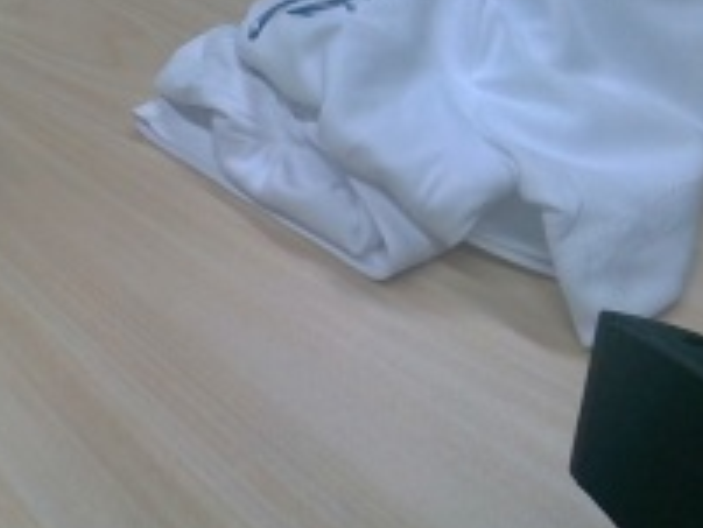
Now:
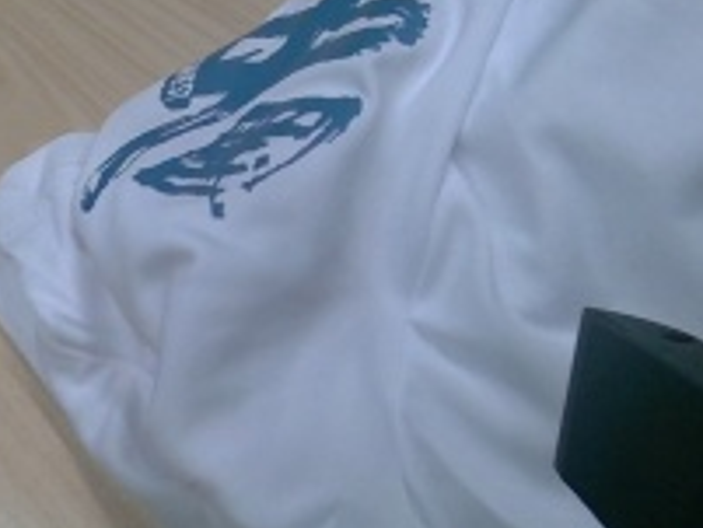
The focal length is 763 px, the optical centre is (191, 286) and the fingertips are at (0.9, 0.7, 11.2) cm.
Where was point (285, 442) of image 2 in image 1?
[408, 121]
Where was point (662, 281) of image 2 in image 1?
[628, 38]
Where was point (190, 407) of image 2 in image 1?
[348, 105]
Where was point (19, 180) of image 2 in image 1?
[186, 54]
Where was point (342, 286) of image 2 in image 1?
[427, 62]
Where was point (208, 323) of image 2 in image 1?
[354, 59]
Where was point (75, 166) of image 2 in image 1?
[228, 36]
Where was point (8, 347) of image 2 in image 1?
[184, 168]
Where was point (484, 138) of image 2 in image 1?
out of view
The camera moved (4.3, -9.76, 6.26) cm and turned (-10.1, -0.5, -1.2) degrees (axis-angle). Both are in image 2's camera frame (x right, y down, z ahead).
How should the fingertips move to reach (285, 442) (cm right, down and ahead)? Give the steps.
Same point in image 1: (408, 121)
Lens distortion: small
Without the rotation = (408, 121) rotated by (10.1, 0.5, 1.2) degrees = (433, -23)
Parallax in y = -23 - 442 = -465 px
Pixels from centre = -23 - 286 = -309 px
Depth = (focal length * move down - pixels from centre * move ahead) / parallax = (763 * (-9.76) - (-309) * 6.26) / (-465) = (-7446.88 - (-1934.34)) / (-465) = -5512.54 / (-465) = 11.9 cm
Right of the camera = (x - centre x) * depth / focal length = (285 - 191) * 11.9 / 763 = 1.5 cm
Down from the camera = (y - centre y) * depth / focal length = (442 - 286) * 11.9 / 763 = 2.4 cm
From the fingertips = (right, down, depth) - fingertips = (1.5, 2.4, 11.9) - (0.9, 0.7, 11.2) = (0.6, 1.7, 0.7) cm
If I closed now, would that point be between the fingertips? no
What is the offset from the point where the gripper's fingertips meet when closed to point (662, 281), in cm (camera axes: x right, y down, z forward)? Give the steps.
Same point in image 1: (628, 38)
Lens distortion: small
Without the rotation = (628, 38) rotated by (10.1, 0.5, 1.2) degrees = (678, -113)
Parallax in y = -113 - 281 = -394 px
Pixels from centre = -113 - 286 = -399 px
Depth = (focal length * move down - pixels from centre * move ahead) / parallax = (763 * (-9.76) - (-399) * 6.26) / (-394) = (-7446.88 - (-2497.74)) / (-394) = -4949.14 / (-394) = 12.6 cm
Right of the camera = (x - centre x) * depth / focal length = (662 - 191) * 12.6 / 763 = 7.8 cm
Down from the camera = (y - centre y) * depth / focal length = (281 - 286) * 12.6 / 763 = -0.1 cm
From the fingertips = (right, down, depth) - fingertips = (7.8, -0.1, 12.6) - (0.9, 0.7, 11.2) = (6.9, -0.8, 1.4) cm
If I closed now, would that point be between the fingertips? no
